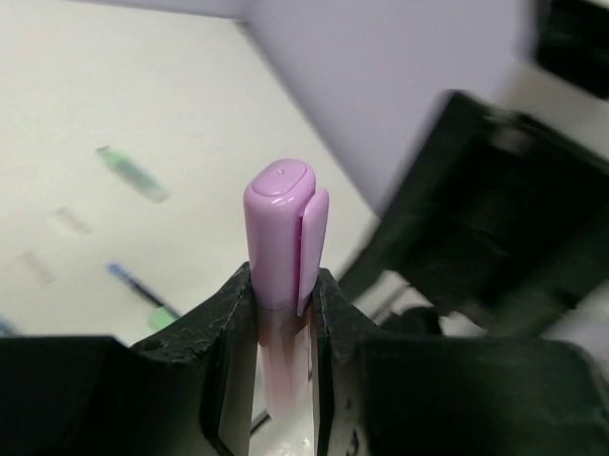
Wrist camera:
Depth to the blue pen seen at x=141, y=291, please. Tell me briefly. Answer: 460 mm.
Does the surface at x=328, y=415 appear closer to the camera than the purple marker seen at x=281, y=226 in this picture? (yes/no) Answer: Yes
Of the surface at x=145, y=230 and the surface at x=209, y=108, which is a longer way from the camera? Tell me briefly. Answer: It would be the surface at x=209, y=108.
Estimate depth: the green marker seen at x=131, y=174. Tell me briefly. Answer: 528 mm.
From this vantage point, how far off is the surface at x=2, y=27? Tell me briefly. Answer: Close to 527 mm.
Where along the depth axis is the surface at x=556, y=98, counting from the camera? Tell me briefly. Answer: 156 mm.
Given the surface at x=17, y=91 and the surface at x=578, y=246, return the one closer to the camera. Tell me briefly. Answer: The surface at x=578, y=246 is closest.
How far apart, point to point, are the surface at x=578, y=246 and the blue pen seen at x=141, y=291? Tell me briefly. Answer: Roughly 433 mm.
